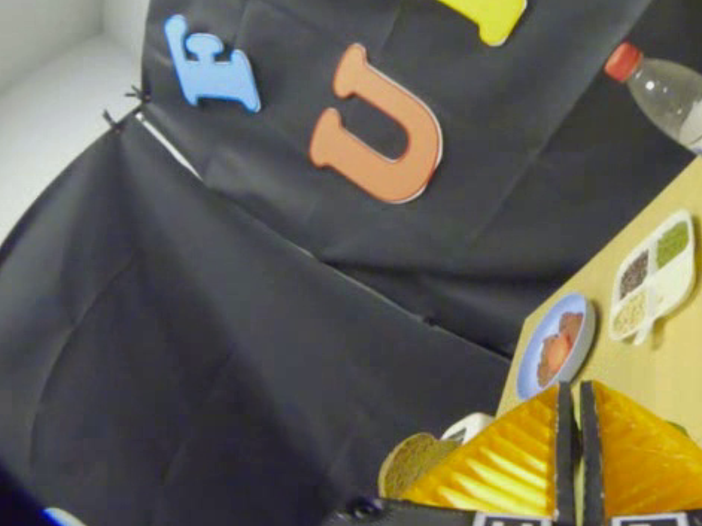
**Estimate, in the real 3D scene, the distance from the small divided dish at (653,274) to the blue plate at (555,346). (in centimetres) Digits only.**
23

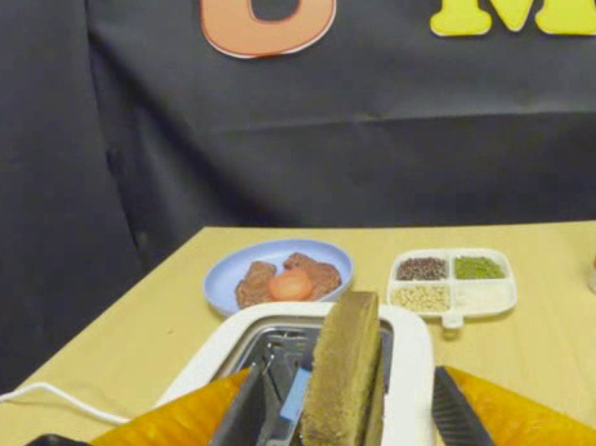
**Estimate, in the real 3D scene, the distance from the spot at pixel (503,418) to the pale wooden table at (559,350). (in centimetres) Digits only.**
33

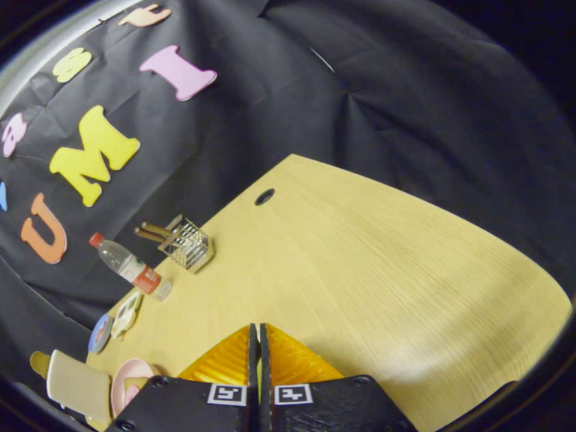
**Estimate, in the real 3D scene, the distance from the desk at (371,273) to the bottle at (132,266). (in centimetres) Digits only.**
47

